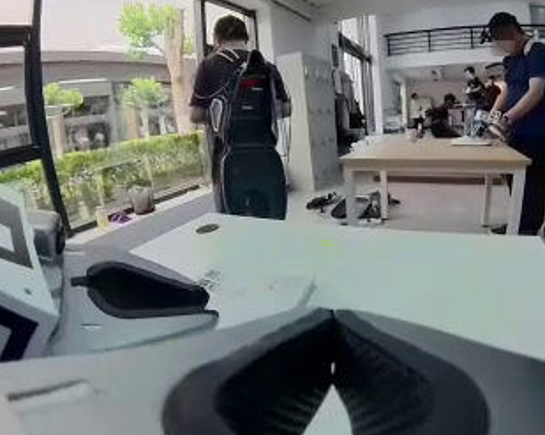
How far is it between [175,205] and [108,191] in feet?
1.960

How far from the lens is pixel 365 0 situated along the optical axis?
3.147m

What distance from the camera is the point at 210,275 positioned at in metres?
0.462

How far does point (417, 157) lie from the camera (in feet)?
3.992

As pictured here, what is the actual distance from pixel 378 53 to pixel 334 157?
9.916 ft

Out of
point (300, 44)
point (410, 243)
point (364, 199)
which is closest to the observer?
point (410, 243)

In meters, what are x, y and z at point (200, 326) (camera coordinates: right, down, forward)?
(-0.053, 0.077, 0.189)

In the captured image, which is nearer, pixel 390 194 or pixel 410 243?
pixel 410 243

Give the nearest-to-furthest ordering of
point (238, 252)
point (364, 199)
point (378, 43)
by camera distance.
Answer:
point (238, 252) → point (364, 199) → point (378, 43)

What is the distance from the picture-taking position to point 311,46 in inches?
154.47

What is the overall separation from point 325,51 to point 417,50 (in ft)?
7.343

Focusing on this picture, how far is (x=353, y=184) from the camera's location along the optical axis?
1471 millimetres

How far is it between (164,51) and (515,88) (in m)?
3.060

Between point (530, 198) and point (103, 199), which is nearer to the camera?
point (530, 198)

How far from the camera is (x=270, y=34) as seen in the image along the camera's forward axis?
3.098m

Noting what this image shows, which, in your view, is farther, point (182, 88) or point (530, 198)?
point (182, 88)

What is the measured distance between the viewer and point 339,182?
3783mm

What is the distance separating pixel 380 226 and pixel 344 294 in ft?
6.842

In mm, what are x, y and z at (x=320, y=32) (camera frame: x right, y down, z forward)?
(737, -3361, 4092)

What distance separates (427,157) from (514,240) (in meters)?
0.968

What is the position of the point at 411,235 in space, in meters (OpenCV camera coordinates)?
(0.261, 0.039, 0.460)

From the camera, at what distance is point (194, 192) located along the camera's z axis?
2785 millimetres

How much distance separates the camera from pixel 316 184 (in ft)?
11.982
